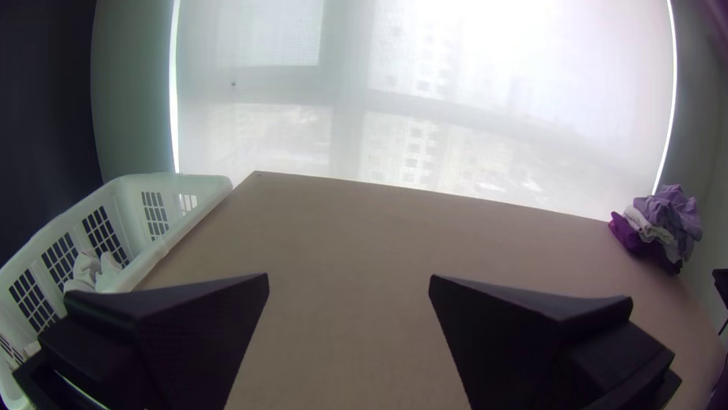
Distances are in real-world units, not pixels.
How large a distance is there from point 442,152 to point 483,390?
0.69 m

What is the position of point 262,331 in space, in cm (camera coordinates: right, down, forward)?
(-9.4, 11.9, 22.4)

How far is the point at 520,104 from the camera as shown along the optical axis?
0.63 metres

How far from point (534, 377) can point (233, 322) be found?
0.09 m

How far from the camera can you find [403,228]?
42.7 cm

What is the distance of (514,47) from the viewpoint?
1.833ft

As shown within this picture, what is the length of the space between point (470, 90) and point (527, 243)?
41.6 centimetres

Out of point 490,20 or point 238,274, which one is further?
point 490,20

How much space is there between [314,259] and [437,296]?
25.2cm

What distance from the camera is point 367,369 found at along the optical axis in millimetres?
205

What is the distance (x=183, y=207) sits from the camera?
50.8 centimetres

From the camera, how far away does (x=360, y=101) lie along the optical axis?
657 millimetres

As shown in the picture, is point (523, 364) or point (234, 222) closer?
point (523, 364)

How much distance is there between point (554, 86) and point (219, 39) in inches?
37.22

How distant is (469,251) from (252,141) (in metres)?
0.62

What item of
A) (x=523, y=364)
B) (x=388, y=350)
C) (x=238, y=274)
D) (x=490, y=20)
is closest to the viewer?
(x=523, y=364)

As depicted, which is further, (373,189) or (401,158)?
(401,158)

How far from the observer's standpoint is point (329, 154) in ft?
2.38

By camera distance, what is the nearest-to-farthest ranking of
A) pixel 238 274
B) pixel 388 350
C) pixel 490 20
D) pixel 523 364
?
1. pixel 523 364
2. pixel 388 350
3. pixel 238 274
4. pixel 490 20

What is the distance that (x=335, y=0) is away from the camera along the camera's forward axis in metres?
0.53

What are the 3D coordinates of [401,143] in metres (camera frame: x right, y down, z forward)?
(0.099, -0.161, 0.704)

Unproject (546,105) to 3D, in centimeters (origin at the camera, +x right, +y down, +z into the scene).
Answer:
(52.9, -28.6, 62.0)

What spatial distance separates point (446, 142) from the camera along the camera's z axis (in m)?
0.69
